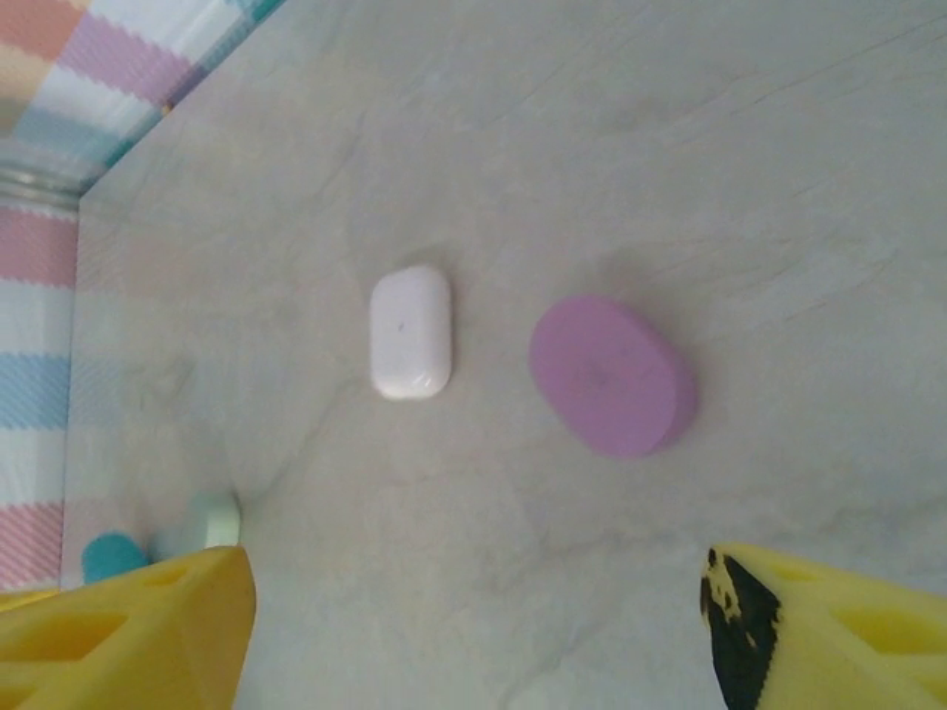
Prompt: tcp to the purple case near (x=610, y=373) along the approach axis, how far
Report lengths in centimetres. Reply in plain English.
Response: Around 9.5 centimeters to go.

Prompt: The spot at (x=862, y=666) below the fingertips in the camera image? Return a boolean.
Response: True.

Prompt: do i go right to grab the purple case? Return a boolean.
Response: True

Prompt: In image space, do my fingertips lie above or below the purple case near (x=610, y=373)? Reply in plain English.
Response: The fingertips appear below the purple case near (x=610, y=373) in the image.

